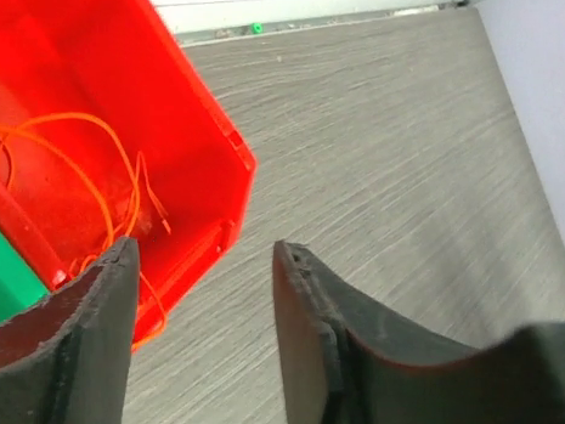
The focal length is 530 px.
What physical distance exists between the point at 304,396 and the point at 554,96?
76.7cm

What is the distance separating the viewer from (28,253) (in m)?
0.174

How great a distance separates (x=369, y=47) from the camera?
0.512 metres

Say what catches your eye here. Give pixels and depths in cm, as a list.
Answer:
- red bin [35, 26]: 25.8 cm

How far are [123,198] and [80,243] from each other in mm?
35

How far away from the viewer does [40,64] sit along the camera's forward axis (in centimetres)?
26.3

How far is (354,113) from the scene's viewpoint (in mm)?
472

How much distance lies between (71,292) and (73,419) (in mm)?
29

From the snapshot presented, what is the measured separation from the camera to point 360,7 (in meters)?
0.530

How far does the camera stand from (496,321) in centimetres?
57.9

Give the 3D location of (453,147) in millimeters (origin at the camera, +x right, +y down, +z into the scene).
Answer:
(184, -71, 593)

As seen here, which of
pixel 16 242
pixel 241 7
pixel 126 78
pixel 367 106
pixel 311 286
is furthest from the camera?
pixel 367 106

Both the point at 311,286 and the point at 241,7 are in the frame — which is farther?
the point at 241,7

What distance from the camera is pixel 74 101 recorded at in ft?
0.896

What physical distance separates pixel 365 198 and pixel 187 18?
208 mm

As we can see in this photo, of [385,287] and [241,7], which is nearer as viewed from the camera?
[241,7]

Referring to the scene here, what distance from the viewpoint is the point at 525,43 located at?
29.46 inches

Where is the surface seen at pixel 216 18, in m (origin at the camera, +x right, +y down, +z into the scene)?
(-0.049, -0.144, 0.381)
